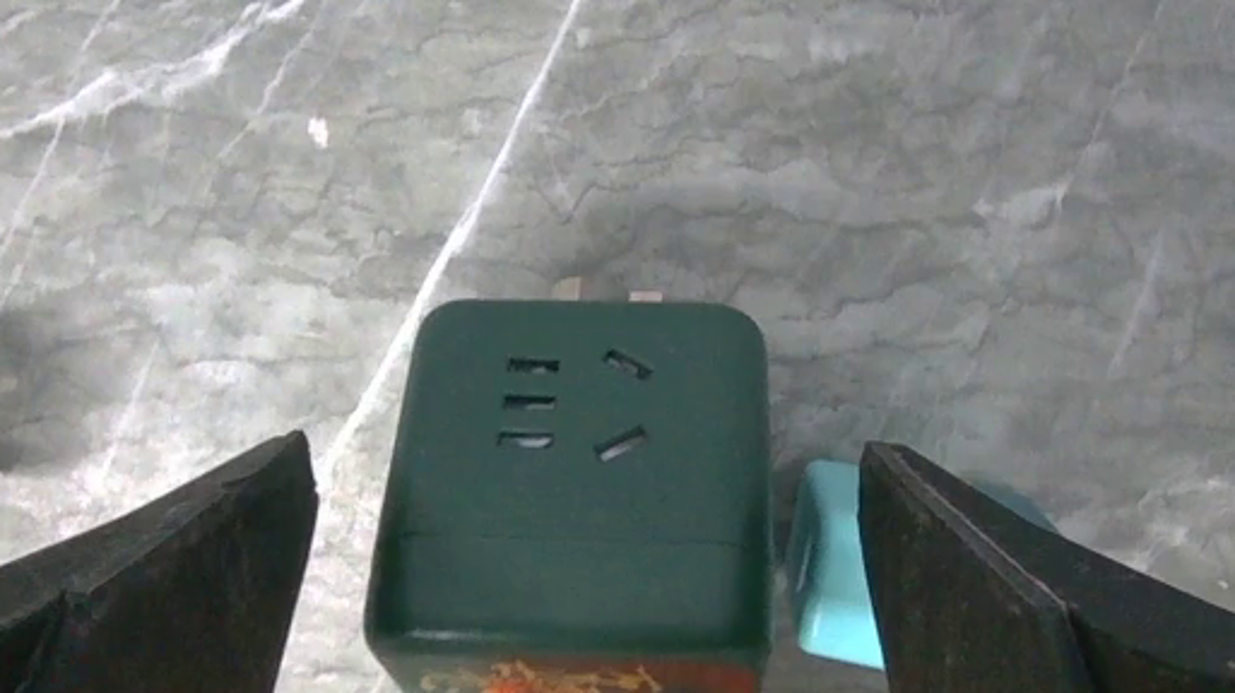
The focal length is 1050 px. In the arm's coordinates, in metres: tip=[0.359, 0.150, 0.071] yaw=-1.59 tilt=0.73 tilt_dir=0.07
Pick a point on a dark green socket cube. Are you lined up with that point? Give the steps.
Dark green socket cube: pixel (569, 578)
Going straight down, the gripper lands at: (587, 462)
Gap right in the image ≈ -0.002 m
Gap up in the image ≈ -0.013 m
Image right, in the arm's axes = (cos(yaw), sin(yaw)) = (cos(-1.59), sin(-1.59)) = (-0.019, -1.000)
Image up, in the arm's axes = (-sin(yaw), cos(yaw)) = (1.000, -0.019)
Move = gap right * image right + gap up * image up = -0.002 * (-0.019, -1.000) + (-0.013) * (1.000, -0.019) = (-0.013, 0.002) m
Target = tip + move = (0.359, 0.150) + (-0.013, 0.002) = (0.346, 0.152) m
Length of the move = sqrt((-0.013)^2 + 0.002^2) = 0.013 m
Lined up (within 0.02 m)? 0.013 < 0.02, so yes
